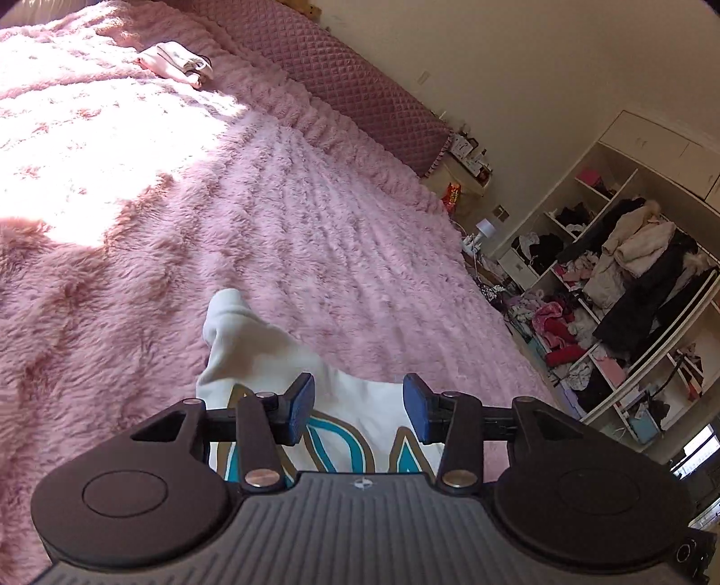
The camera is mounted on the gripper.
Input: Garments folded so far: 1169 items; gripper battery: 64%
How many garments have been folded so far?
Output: 1169 items
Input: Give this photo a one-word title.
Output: Bedroom
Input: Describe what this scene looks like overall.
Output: A tilted view shows a bed with a fluffy pink cover and a quilted headboard, with a white patterned cloth item lying near the black gripper. In the background, an open wardrobe is filled with hanging coats and piles of clothes.
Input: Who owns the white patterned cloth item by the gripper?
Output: I can't tell from the photo who owns it.
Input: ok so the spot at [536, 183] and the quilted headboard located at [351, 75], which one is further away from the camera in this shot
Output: the spot at [536, 183]
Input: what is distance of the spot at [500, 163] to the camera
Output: approximately 2.39 meters
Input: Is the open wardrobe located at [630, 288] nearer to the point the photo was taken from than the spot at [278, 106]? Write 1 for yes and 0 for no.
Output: 0
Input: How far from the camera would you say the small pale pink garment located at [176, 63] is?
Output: approximately 0.81 meters
